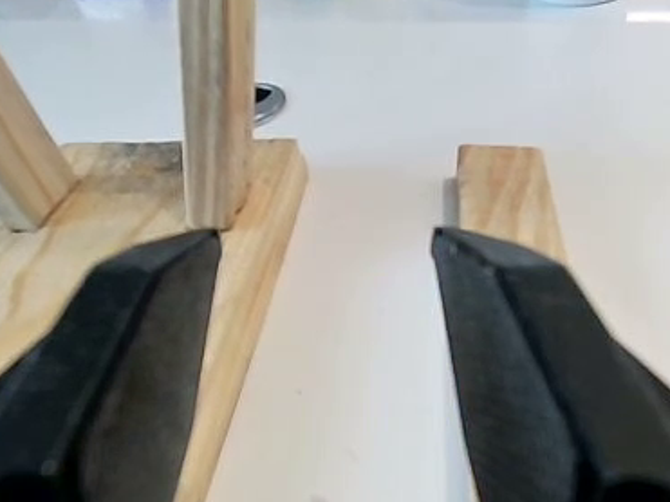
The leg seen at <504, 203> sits 21.8 centimetres from the camera.
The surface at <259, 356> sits 19.9 centimetres from the camera.
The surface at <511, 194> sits 22.1 centimetres from the camera.
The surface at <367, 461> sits 16.7 centimetres from the camera.
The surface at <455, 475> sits 16.2 centimetres from the camera.
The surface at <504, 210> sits 21.5 centimetres from the camera.
